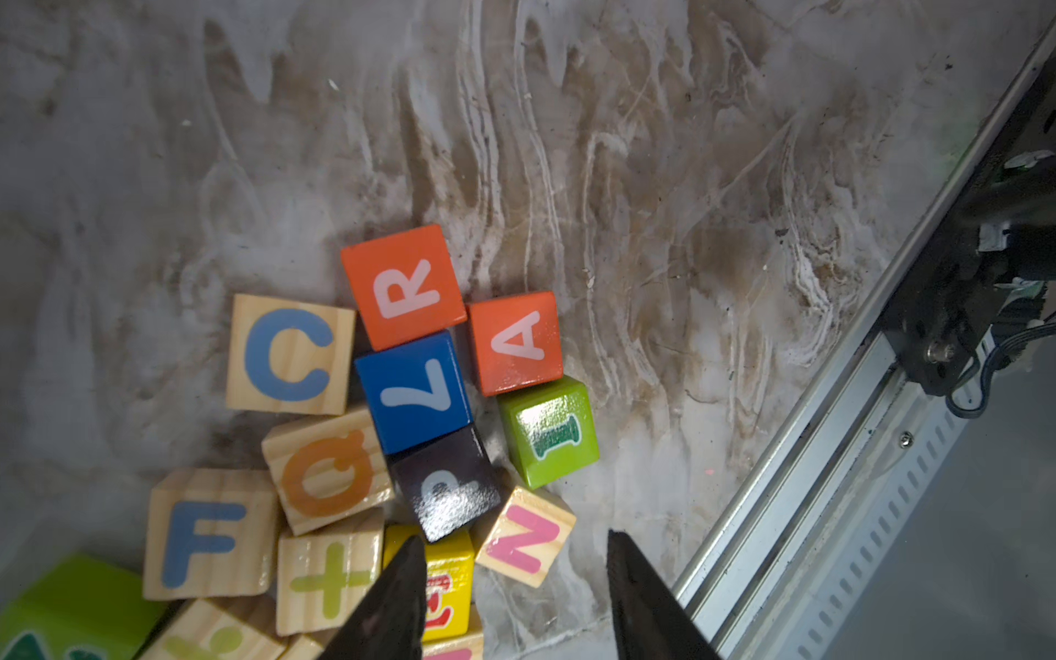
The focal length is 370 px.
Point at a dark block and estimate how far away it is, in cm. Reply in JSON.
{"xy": [445, 479], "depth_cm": 12.4}
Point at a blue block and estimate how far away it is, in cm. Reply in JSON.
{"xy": [412, 377], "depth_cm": 11.5}
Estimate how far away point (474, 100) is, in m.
0.12
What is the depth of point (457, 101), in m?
0.12
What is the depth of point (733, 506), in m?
0.19
